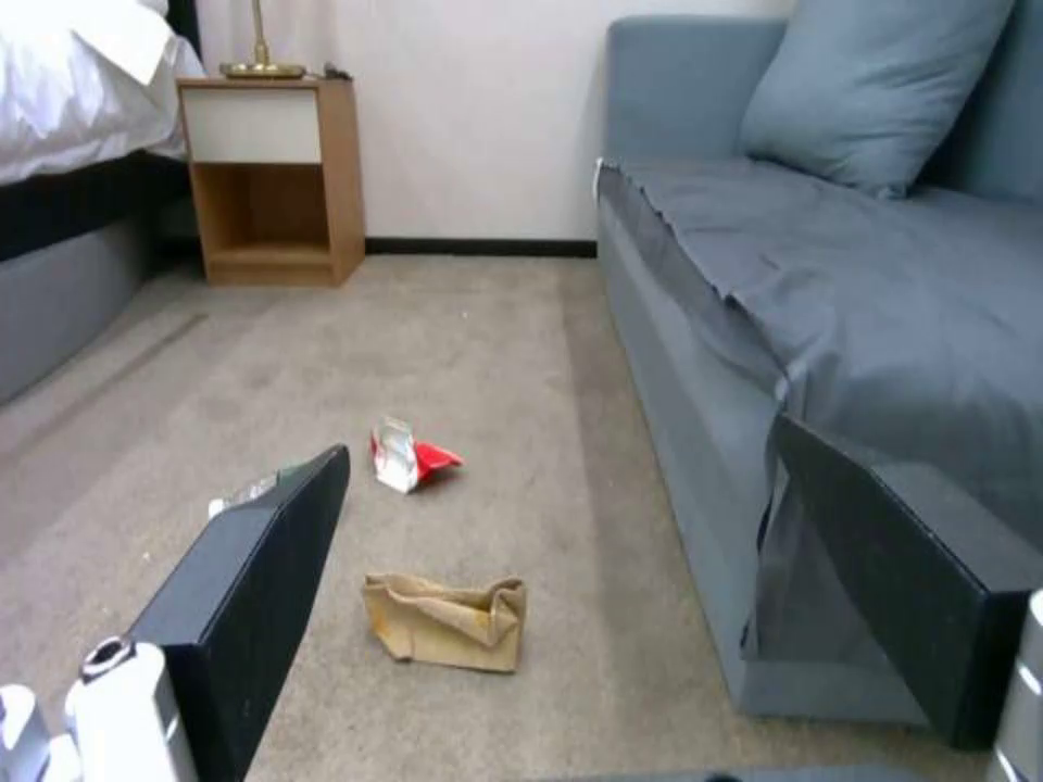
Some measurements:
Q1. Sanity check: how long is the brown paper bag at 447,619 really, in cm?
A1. around 17.3 centimeters

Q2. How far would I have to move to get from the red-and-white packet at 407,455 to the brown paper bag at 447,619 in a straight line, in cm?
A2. around 29.2 centimeters

